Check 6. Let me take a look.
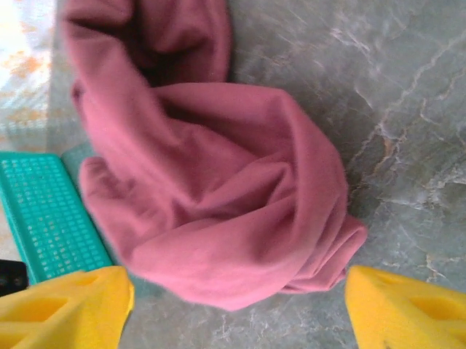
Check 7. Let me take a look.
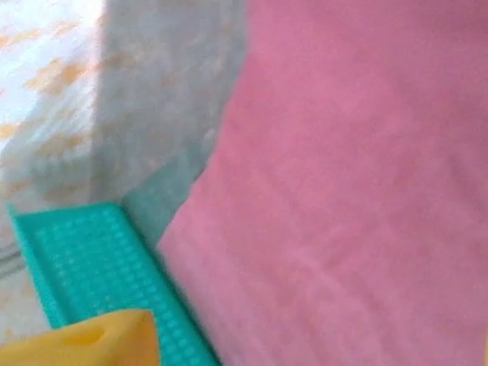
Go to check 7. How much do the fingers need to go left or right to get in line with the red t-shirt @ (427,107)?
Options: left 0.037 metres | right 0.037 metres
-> right 0.037 metres
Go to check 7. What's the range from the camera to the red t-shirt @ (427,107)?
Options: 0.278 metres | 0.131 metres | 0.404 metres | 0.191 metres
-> 0.191 metres
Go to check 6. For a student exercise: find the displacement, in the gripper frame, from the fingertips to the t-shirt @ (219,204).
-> left 0.008 metres, up 0.005 metres, forward 0.038 metres
